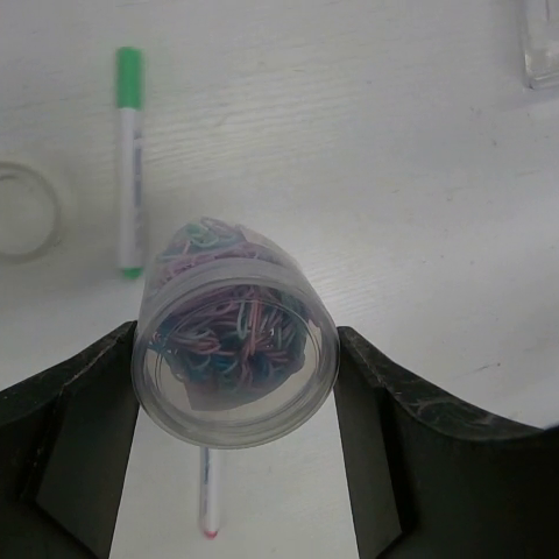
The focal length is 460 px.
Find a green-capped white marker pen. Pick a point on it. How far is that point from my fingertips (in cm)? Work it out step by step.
Where the fingertips would meet: pixel (239, 335), depth ≈ 14.9 cm
Green-capped white marker pen: pixel (131, 157), depth ≈ 25.1 cm
Forward = object depth - fingertip depth = 25.1 - 14.9 = 10.2 cm
Right of the fingertips ≈ -6.3 cm
Down from the fingertips ≈ -8.6 cm
Distance = √(forward² + right² + down²) = √(10.2² + (-6.3)² + (-8.6)²) = 14.8 cm
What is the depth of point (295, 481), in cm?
31.9
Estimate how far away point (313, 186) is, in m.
0.281
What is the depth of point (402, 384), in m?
0.093
